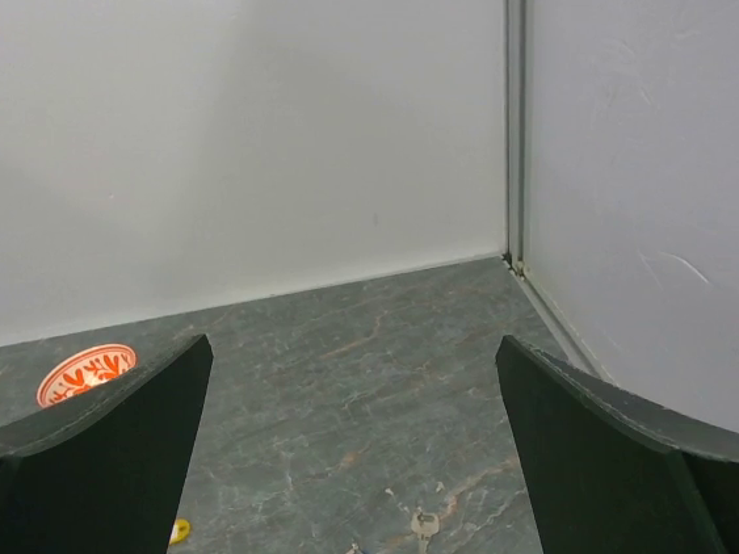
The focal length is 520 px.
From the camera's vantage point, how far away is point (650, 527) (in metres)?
0.07

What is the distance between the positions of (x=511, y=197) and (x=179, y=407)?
0.73 metres

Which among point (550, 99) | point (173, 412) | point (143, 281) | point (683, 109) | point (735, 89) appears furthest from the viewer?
point (143, 281)

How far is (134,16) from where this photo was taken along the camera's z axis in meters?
0.61

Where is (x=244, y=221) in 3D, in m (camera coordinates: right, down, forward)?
(-0.187, -0.084, 0.766)

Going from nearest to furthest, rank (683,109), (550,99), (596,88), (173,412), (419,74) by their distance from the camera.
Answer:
1. (173,412)
2. (683,109)
3. (596,88)
4. (550,99)
5. (419,74)

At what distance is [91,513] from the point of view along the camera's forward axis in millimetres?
84

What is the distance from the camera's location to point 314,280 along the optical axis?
0.83 metres

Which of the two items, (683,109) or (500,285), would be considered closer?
(683,109)

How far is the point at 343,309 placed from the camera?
2.445 feet

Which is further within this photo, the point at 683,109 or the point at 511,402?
the point at 683,109

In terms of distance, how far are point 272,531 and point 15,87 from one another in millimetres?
619

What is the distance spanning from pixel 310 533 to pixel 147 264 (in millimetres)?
502

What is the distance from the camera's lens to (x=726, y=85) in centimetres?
36.2

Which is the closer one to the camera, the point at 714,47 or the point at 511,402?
the point at 511,402

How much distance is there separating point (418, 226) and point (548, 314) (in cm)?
23.9

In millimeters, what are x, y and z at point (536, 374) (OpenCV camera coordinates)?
(39, 23, 121)

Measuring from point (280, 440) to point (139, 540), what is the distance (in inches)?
18.47

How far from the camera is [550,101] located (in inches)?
24.84

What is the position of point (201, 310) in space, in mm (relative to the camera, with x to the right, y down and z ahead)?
(-262, 52, 795)

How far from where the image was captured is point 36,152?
678mm

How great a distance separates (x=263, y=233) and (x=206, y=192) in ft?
0.33

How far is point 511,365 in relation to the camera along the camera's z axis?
14.0 cm
